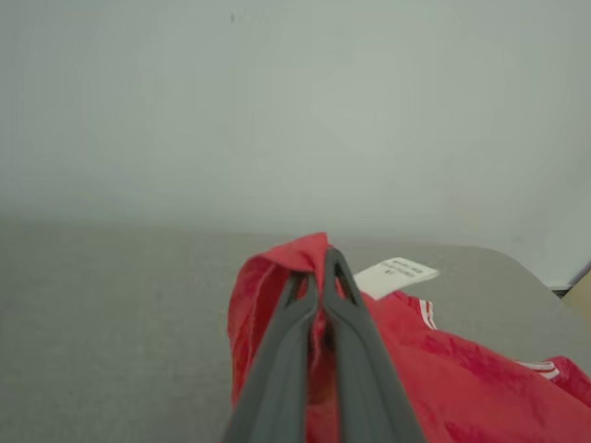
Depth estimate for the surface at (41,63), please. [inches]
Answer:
15.4 in.
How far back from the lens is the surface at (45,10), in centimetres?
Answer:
35.9 cm.
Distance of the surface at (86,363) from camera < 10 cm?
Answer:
Nope.
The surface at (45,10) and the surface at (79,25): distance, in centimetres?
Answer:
3.6 cm.
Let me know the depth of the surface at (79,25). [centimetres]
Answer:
37.7 cm.
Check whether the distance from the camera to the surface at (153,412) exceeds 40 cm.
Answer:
Nope.
